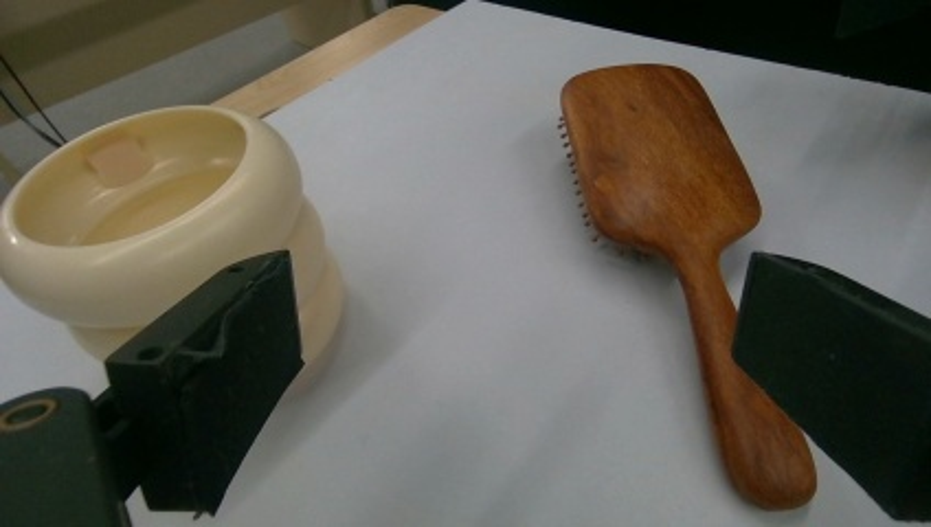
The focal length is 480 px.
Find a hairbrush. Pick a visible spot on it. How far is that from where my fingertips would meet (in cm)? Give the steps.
Where the fingertips would meet: at (506, 295), depth ≈ 11.4 cm
Hairbrush: at (670, 231), depth ≈ 22.0 cm
Ahead = object depth - fingertip depth = 22.0 - 11.4 = 10.6 cm
Right of the fingertips ≈ 8.5 cm
Down from the fingertips ≈ -2.2 cm
Straight-line distance = √(ahead² + right² + down²) = √(10.6² + 8.5² + (-2.2)²) = 13.8 cm
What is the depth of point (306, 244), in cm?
19.6
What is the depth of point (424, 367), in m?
0.222
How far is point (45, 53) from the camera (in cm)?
108.7
